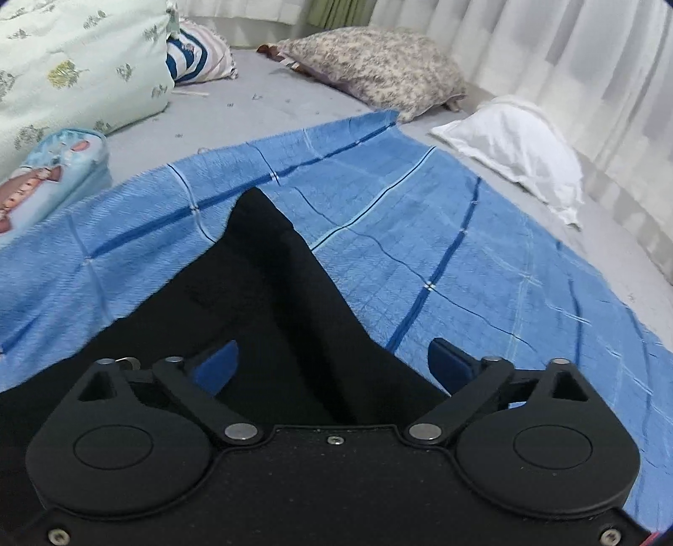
Find the distance between the spot at <77, 241> and the blue checked blanket at pixel <421, 219>. [inches] Leave out the unit. -> 13.9
Quick one: depth of the blue checked blanket at pixel <421, 219> (inches)? Leave out the unit. -> 14.2
How far does the camera sit from the black pants at pixel <261, 303> (inches)? Leave out the unit. -> 8.6
Tell me the distance from the viewpoint to the spot at <77, 241>. [inches] Leave out the unit. -> 7.3
